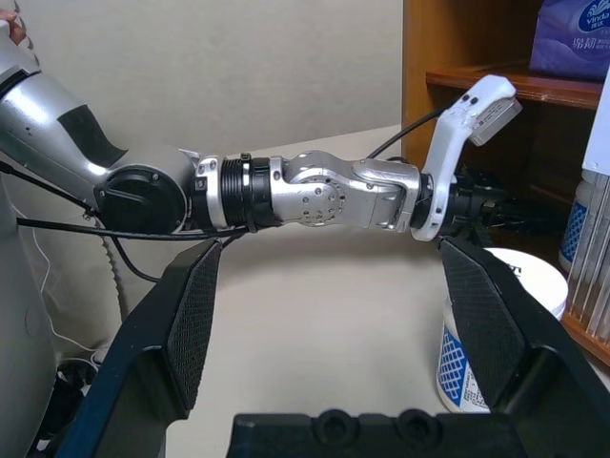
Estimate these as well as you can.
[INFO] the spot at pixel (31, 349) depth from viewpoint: 26.6 centimetres
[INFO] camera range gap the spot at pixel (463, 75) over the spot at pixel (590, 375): 26.1 centimetres
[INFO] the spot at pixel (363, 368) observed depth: 26.5 centimetres
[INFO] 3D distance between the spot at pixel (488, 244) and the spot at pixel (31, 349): 34.8 centimetres
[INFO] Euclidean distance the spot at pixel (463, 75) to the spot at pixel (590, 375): 31.8 centimetres
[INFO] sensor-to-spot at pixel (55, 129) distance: 26.4 centimetres
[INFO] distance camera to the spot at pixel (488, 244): 29.3 centimetres
